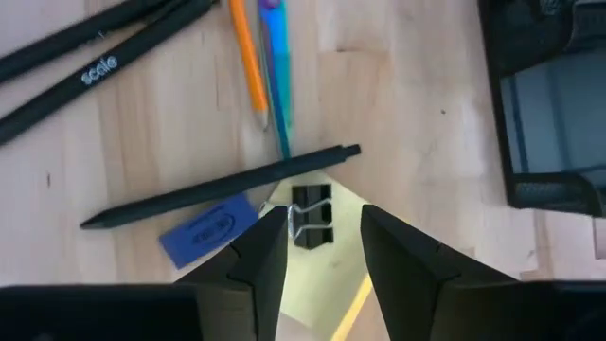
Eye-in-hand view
Using depth, how far is point (x=19, y=247) from point (x=305, y=45)?
1. 17.4 centimeters
2. 64.6 centimeters
3. 124.6 centimeters
4. 33.5 centimeters
1.
What is the depth value of point (x=19, y=247)?
1. 14.4 centimeters
2. 7.7 centimeters
1.
How far is point (x=302, y=106) located from point (x=436, y=91)?
1. 2.3 centimeters
2. 8.2 centimeters
3. 4.3 centimeters
2.
Which lies at the greater depth: point (x=417, y=305) or point (x=436, y=91)?
1. point (x=436, y=91)
2. point (x=417, y=305)
1.
From where this photo was taken, how far away is point (x=305, y=45)?
1. 3.5 centimeters
2. 5.9 centimeters
3. 10.0 centimeters
4. 17.1 centimeters
4.
Guess how far point (x=302, y=106) is from the lens.
1. 3.8 centimeters
2. 8.1 centimeters
3. 35.9 centimeters
4. 17.0 centimeters
4.
